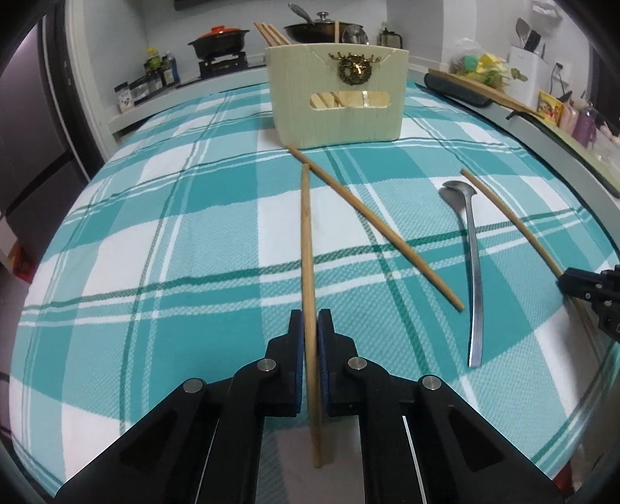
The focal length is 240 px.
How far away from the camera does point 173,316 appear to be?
13.1 cm

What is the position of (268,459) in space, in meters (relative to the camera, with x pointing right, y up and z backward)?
(-0.018, -0.093, -0.079)

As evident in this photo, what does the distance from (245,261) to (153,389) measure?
0.10 m

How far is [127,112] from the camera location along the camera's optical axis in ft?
1.66

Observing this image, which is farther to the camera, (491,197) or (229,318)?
(491,197)

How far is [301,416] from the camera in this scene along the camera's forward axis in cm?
9.4

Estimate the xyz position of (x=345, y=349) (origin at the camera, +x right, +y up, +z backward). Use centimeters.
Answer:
(1.5, -3.7, -9.0)

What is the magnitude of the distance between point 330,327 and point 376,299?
40mm

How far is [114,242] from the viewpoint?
0.18m

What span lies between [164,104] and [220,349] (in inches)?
30.46

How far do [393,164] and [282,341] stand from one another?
21.4 cm

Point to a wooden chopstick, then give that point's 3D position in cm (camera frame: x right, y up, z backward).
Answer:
(305, 240), at (-0.1, 1.1, -16.1)

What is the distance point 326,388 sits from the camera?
0.07 m

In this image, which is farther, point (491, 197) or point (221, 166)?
point (221, 166)

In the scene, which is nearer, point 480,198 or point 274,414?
point 274,414

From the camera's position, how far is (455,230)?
16.4 cm

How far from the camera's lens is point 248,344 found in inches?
4.69

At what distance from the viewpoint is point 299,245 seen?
16.1 cm

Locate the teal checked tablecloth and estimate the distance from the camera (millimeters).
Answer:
[174, 232], 181 millimeters

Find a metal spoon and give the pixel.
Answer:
(476, 279)

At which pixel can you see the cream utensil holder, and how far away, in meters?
(337, 97), 0.214 meters

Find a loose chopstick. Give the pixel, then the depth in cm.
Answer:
(377, 222), 16.7 cm
